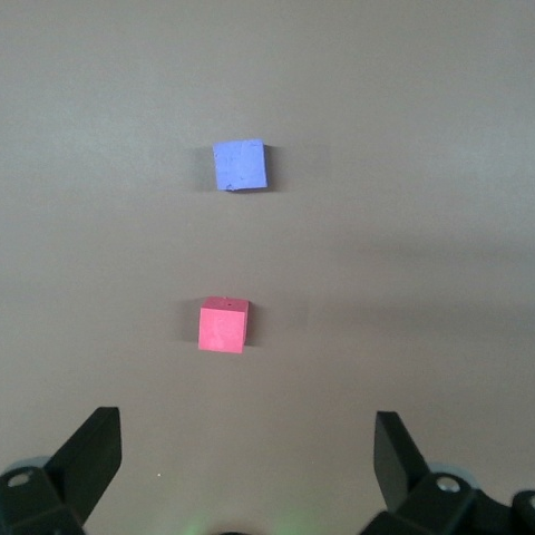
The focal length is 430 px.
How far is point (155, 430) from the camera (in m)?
0.675
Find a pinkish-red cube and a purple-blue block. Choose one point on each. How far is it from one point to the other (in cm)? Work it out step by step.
Pinkish-red cube: pixel (223, 314), depth ≈ 57.7 cm
Purple-blue block: pixel (239, 158), depth ≈ 53.7 cm
Difference across the image ≈ 19.9 cm
Depth difference = 57.7 − 53.7 = 4.0 cm
Distance = √(difference across the image² + depth difference²) = √(19.9² + 4.0²) = 20.3 cm
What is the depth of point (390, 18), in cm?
55.6
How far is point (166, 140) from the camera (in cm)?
59.0
